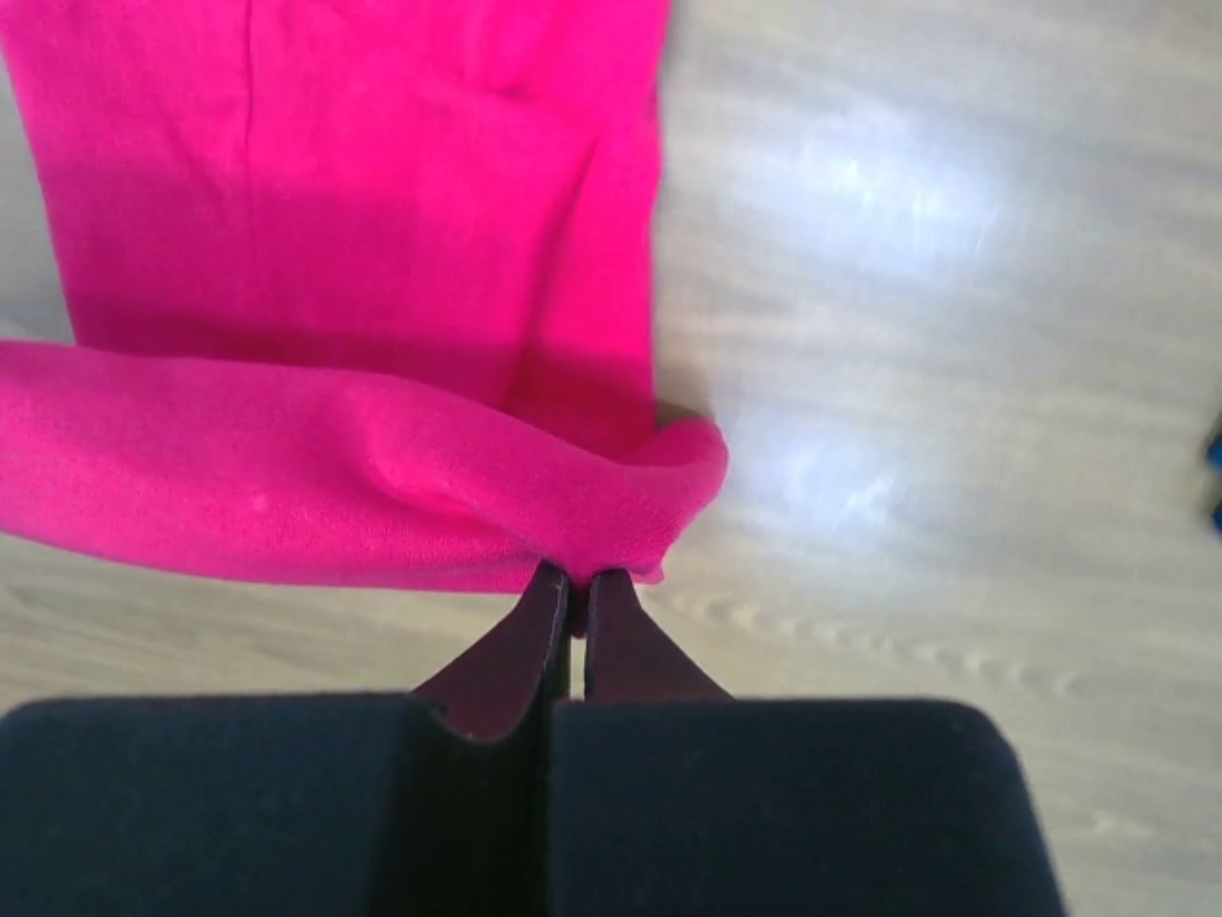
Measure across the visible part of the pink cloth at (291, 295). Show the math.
Real span ≈ 22.6 cm
Endpoints: (65, 295), (650, 295)
Span in pixels = 650 - 65 = 585 px
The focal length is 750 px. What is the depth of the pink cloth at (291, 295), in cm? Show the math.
Distance from the camera = focal length · real span / span in pixels = 750 · 22.6 / 585 = 29.0 cm
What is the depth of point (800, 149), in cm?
27.1
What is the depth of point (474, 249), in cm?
27.7
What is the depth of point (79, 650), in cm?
35.8
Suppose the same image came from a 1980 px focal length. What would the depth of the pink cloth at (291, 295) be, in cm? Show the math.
Distance from the camera = focal length · real span / span in pixels = 1980 · 22.6 / 585 = 76.5 cm
